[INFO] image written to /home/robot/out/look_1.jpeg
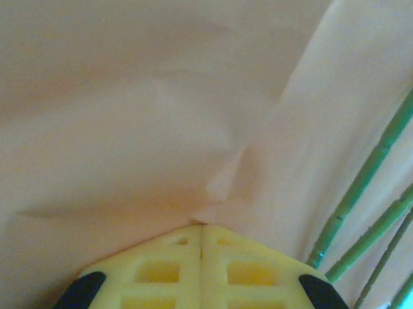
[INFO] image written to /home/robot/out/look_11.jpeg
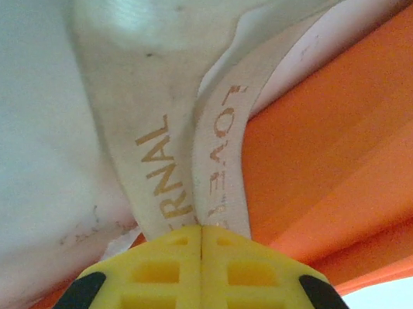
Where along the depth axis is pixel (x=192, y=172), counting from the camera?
8.5 cm

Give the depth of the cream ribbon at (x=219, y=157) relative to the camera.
8.8 cm

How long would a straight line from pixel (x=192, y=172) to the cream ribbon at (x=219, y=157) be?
0.9 cm

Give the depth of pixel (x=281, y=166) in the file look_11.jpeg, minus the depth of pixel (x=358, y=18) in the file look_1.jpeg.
2.4 cm

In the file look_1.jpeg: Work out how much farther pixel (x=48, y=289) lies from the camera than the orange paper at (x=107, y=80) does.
2.1 cm

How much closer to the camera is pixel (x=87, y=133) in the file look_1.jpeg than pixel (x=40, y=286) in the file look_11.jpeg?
6.9 cm

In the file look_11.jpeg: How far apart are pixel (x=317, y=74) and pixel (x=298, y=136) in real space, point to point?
2.4 cm

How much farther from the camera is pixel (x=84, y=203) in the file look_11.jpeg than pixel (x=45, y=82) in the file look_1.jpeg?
3.5 cm

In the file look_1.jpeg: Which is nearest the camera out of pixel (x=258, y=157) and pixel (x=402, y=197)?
Pixel (x=258, y=157)

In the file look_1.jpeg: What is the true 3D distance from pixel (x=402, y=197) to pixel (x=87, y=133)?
15.3 cm

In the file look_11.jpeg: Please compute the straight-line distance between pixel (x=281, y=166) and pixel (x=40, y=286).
11.2 cm

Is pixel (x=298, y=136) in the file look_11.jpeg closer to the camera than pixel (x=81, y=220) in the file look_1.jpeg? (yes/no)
No

